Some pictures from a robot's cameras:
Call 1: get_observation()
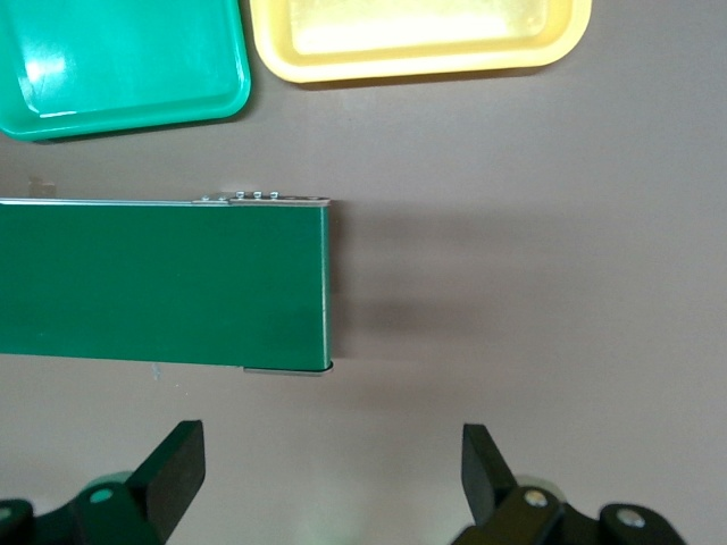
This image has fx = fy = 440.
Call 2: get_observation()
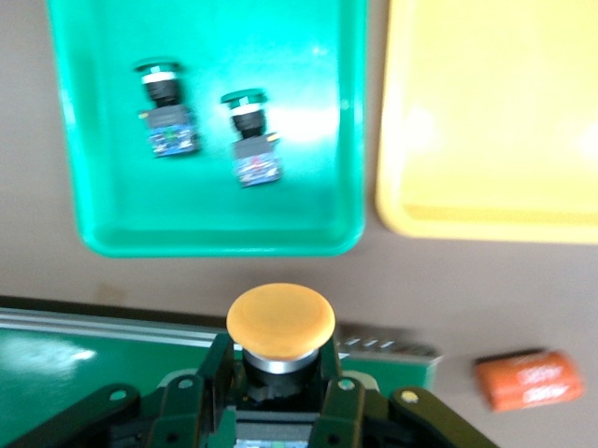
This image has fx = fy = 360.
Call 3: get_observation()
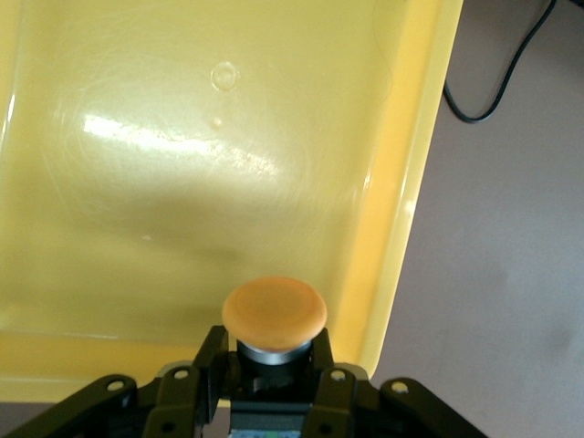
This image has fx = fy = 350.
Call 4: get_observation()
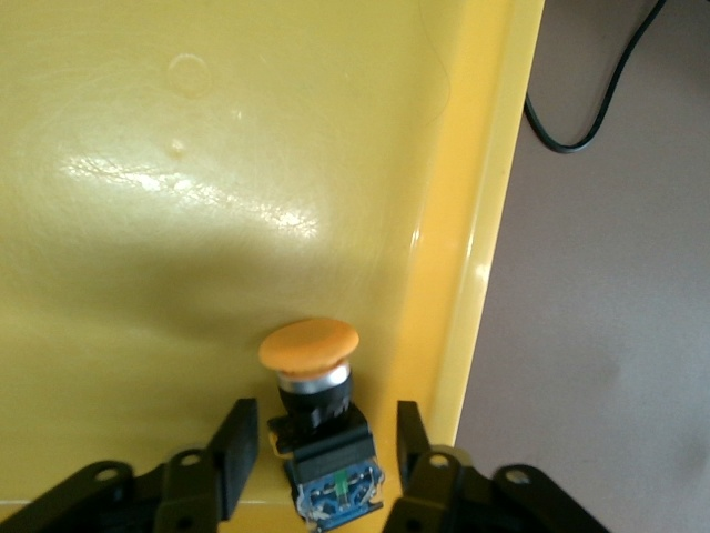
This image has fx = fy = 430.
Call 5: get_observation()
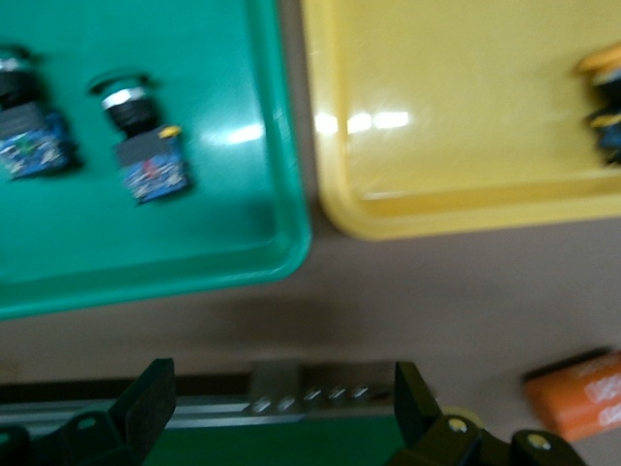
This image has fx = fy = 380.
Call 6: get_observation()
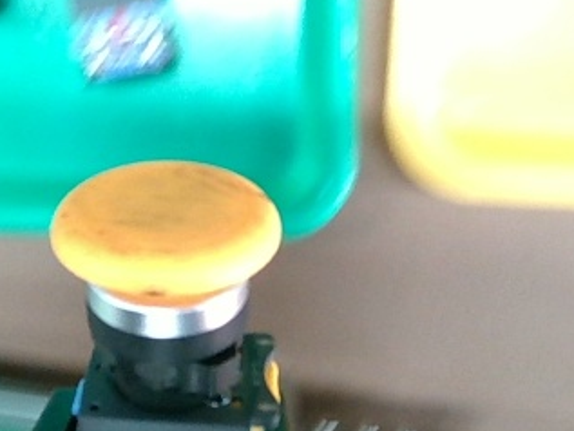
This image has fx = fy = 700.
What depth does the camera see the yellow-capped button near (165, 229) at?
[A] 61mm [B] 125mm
B
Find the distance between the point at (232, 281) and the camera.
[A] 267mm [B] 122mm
B
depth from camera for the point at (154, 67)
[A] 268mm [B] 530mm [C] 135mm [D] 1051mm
A
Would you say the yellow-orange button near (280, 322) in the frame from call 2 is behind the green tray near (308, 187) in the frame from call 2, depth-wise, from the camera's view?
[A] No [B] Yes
A
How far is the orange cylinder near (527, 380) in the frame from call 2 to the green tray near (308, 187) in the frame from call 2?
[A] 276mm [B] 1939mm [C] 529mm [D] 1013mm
A
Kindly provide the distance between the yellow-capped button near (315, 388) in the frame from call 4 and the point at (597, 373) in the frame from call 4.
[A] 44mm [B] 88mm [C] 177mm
C
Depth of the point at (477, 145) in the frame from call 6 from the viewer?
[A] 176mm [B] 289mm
B
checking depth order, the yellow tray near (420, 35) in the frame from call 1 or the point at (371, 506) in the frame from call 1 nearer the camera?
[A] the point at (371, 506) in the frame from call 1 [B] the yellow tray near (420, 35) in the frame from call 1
B
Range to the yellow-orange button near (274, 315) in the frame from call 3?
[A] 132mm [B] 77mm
A
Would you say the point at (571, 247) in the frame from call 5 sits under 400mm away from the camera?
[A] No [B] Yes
B
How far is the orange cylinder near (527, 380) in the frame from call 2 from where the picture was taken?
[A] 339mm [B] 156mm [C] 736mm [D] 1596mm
A
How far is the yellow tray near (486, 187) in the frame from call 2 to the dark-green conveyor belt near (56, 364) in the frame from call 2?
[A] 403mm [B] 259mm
A
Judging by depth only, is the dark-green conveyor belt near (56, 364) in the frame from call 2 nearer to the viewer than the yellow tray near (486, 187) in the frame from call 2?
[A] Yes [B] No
A
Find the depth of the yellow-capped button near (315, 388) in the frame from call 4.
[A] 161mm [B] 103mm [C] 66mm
A
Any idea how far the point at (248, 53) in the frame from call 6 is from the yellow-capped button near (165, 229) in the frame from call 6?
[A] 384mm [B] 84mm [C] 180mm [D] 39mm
C
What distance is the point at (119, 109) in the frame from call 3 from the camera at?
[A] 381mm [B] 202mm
B
